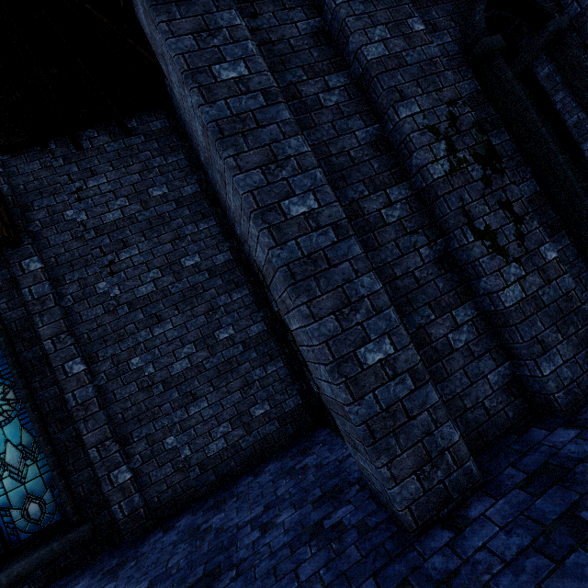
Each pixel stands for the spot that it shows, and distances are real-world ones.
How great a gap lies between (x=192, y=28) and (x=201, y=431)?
554cm

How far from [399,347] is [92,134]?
22.4 ft

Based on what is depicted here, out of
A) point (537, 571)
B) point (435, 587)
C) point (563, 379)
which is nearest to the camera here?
point (537, 571)

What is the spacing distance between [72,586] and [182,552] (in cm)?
206

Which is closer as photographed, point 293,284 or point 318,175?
point 293,284

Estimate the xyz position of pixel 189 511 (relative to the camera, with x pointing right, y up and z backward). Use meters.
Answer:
(-1.68, -3.50, -4.73)

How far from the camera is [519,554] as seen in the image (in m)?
1.90

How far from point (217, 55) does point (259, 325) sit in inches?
161

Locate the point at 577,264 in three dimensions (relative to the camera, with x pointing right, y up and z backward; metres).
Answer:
(3.44, 0.36, -3.57)

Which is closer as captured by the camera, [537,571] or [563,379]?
[537,571]

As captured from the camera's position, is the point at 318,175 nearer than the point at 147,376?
Yes

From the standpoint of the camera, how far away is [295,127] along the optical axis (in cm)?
285

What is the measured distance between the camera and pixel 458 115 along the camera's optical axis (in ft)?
10.7

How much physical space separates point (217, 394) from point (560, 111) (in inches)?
272

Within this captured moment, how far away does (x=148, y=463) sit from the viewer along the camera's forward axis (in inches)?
195

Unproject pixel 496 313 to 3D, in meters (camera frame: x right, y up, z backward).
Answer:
(2.10, -0.20, -3.05)

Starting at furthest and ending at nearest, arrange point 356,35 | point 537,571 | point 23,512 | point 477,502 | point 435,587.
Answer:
1. point 23,512
2. point 356,35
3. point 477,502
4. point 435,587
5. point 537,571

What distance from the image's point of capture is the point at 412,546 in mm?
2314

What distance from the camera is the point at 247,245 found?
16.8 feet

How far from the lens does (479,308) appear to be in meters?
3.21

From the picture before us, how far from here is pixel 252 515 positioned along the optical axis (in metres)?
3.77

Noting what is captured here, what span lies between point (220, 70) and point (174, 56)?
17.3 inches

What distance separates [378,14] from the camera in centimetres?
331
